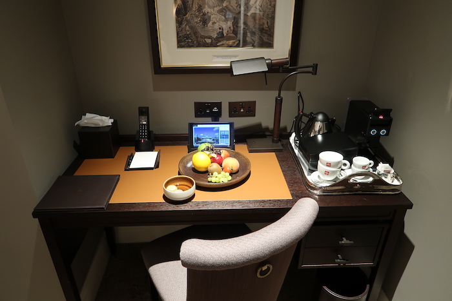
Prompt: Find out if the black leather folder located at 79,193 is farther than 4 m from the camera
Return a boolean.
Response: False

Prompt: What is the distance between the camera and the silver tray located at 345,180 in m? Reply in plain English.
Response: In camera coordinates, the silver tray located at 345,180 has a depth of 1.54 m.

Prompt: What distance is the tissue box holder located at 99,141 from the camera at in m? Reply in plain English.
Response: The distance from the camera to the tissue box holder located at 99,141 is 1.76 m.

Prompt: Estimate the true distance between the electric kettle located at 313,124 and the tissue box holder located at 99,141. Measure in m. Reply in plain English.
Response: The estimated distance from the tissue box holder located at 99,141 to the electric kettle located at 313,124 is 0.89 m.

